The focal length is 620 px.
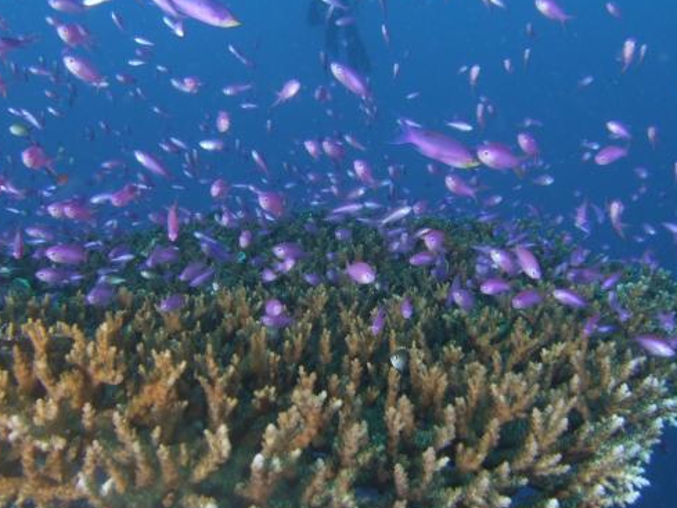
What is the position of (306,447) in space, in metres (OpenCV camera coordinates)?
(-0.16, 1.02, 3.43)

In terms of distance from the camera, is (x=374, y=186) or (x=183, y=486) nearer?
(x=183, y=486)

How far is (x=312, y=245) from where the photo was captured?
6.91 metres

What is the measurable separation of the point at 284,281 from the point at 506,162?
7.50 ft

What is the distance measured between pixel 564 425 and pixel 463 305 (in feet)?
5.25

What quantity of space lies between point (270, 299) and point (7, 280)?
293 cm

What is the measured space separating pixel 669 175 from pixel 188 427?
66.3 m

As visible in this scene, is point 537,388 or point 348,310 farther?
point 348,310

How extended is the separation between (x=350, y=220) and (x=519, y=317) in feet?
9.67

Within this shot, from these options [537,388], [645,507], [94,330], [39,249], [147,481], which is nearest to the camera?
[147,481]

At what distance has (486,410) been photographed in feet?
12.0

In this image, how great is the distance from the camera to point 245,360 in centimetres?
382

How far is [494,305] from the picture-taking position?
5539 millimetres

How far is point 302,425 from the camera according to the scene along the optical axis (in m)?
3.32

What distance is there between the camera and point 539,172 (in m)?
10.9

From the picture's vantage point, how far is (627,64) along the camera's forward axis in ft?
26.3

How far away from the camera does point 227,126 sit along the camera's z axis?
8663mm

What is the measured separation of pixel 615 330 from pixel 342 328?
2.34 meters

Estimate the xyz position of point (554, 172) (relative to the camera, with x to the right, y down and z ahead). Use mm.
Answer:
(19787, -7522, 55827)

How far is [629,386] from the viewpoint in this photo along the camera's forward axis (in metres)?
4.49

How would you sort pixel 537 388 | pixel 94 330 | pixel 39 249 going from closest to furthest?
pixel 537 388, pixel 94 330, pixel 39 249

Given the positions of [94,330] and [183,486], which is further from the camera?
[94,330]

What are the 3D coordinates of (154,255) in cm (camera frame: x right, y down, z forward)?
(-168, 0, 579)
